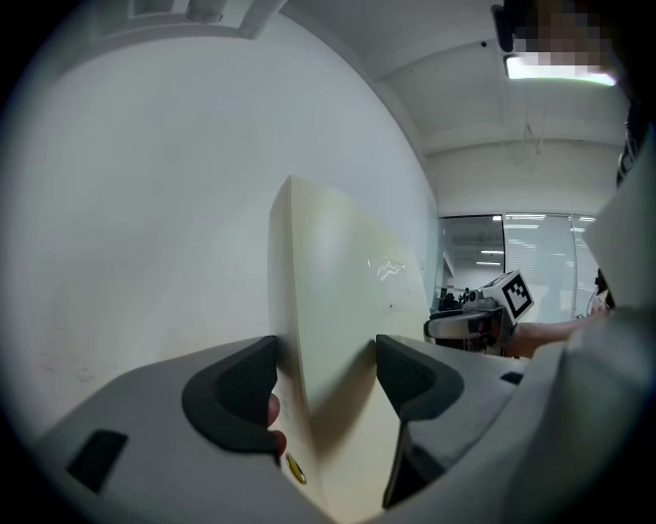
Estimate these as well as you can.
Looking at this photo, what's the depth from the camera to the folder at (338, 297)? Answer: 0.09m
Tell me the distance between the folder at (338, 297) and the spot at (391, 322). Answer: 0.06m
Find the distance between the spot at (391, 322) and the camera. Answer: 0.12m
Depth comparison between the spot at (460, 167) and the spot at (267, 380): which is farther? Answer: The spot at (460, 167)
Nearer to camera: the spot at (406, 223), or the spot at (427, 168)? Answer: The spot at (406, 223)
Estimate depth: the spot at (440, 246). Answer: 1.88m
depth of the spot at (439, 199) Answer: 2.00m
